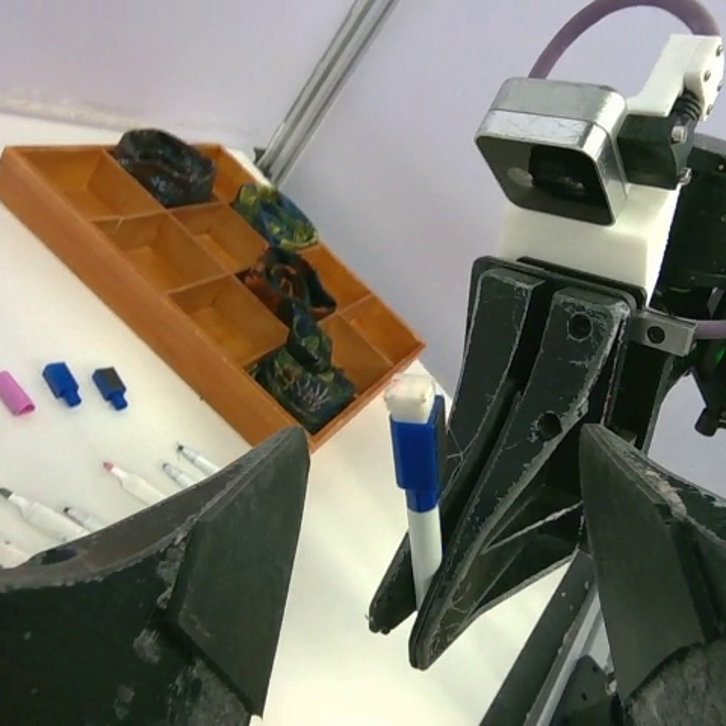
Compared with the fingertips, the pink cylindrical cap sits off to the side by 287 millimeters to the left.
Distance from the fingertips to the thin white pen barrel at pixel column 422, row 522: 30 millimeters.
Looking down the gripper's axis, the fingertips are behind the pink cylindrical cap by 153 millimeters.
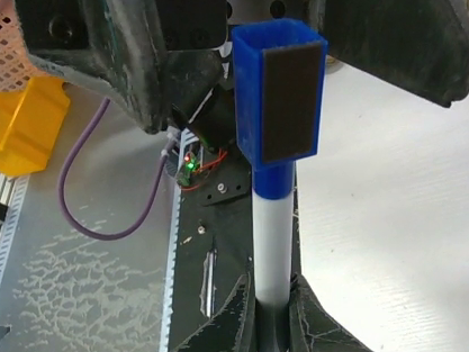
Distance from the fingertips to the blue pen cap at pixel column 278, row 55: 93 millimeters.
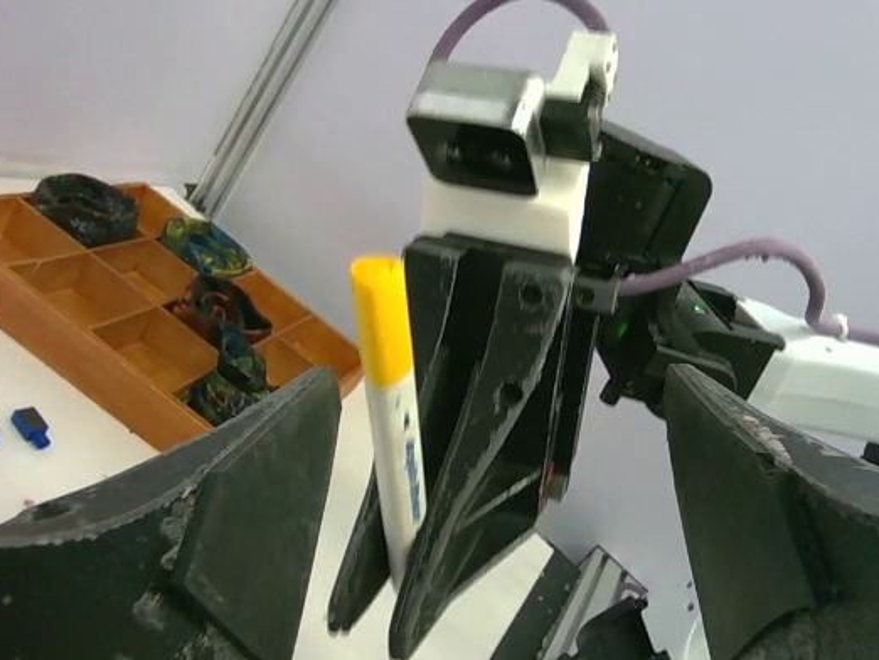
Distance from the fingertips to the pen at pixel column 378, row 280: 35 millimeters.
